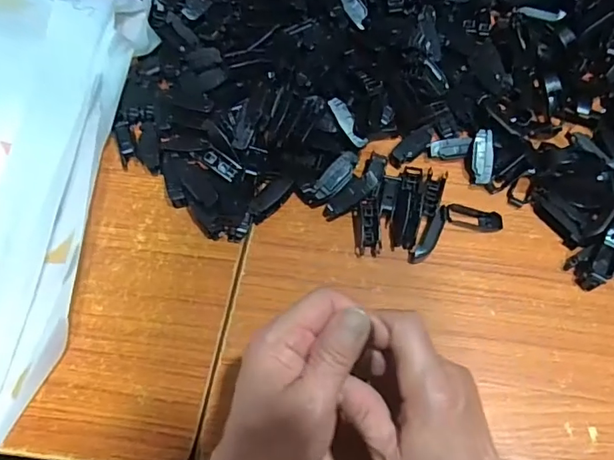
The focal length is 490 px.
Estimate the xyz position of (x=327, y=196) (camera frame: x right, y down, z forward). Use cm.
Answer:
(1.7, -2.8, 41.2)

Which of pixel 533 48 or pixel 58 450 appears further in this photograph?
pixel 533 48

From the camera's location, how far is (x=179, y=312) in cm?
39.6

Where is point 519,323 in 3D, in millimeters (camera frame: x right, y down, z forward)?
(169, 75, 381)

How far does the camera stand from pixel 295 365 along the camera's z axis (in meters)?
0.26

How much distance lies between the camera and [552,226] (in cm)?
41.8

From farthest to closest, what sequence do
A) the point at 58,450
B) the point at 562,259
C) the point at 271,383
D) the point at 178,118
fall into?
the point at 178,118
the point at 562,259
the point at 58,450
the point at 271,383

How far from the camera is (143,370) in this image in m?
0.38

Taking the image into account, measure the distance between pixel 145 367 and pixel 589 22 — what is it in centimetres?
51.9

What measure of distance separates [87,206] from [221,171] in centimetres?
11.6

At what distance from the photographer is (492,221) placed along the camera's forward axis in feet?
1.36

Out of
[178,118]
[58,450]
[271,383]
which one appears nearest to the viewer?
[271,383]

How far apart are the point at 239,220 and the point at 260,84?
0.385 ft

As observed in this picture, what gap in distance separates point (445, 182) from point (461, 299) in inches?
4.20

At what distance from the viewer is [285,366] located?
0.851 ft

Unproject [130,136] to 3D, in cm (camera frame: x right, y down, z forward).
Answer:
(-15.7, -8.4, 46.0)

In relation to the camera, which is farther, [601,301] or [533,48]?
[533,48]

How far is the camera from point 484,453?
0.26 m

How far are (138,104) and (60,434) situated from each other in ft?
0.94

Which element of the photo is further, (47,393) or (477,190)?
(477,190)

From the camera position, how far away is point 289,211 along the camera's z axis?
433 millimetres

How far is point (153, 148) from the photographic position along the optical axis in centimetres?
45.3

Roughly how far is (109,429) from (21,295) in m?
0.12
